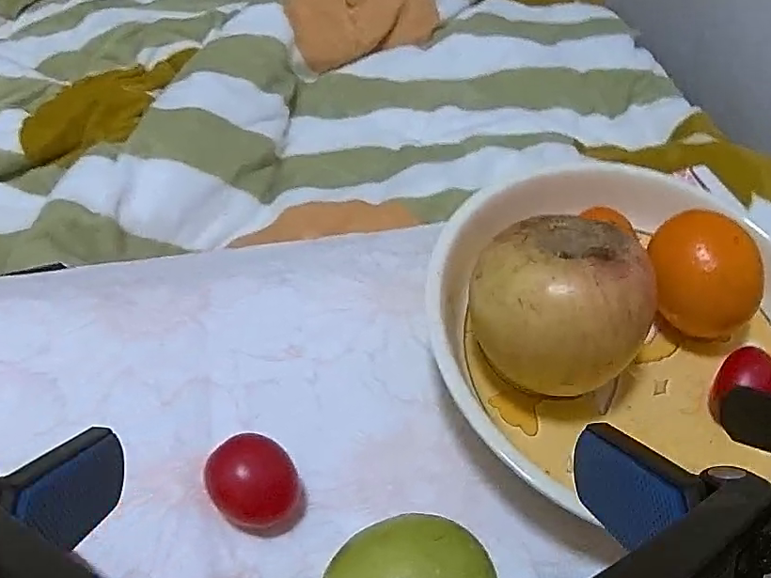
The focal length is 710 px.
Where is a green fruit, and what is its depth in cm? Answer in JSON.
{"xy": [414, 570], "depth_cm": 18.1}
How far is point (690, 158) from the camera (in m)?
0.549
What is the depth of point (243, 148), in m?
0.629
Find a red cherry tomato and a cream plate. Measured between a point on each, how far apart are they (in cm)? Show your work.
Red cherry tomato: pixel (252, 481), depth ≈ 22.3 cm
Cream plate: pixel (659, 397), depth ≈ 27.3 cm
Gap in the image plane ≈ 16.3 cm
Depth gap = 27.3 − 22.3 = 5.0 cm
Distance = √(gap in the image plane² + depth gap²) = √(16.3² + 5.0²) = 17.0 cm
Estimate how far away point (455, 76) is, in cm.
78.3
